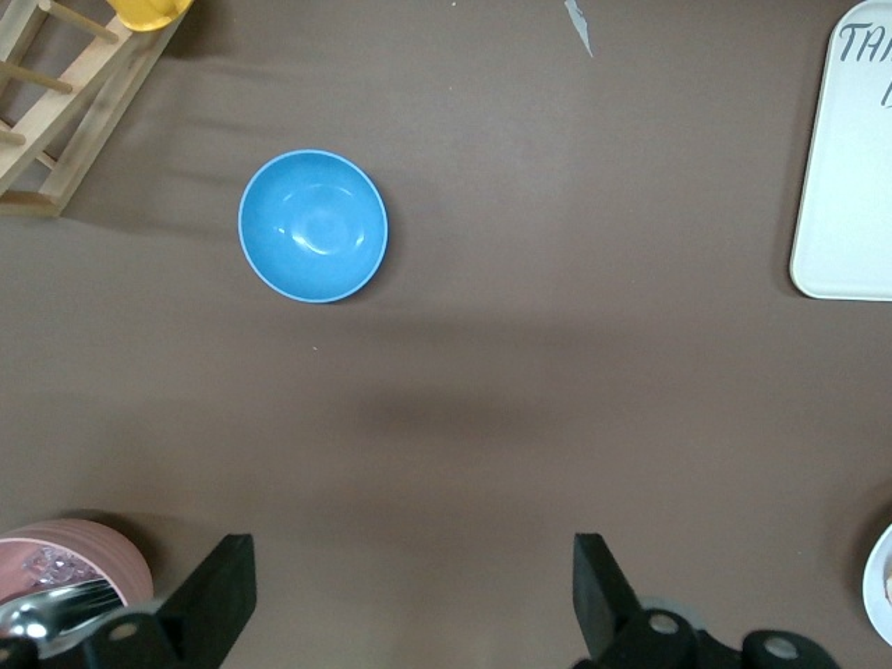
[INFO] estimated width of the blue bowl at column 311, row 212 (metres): 0.134
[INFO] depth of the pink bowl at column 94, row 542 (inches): 21.7
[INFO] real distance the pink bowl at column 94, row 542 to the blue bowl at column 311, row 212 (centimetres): 40.7
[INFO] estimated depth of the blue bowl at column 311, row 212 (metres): 0.520
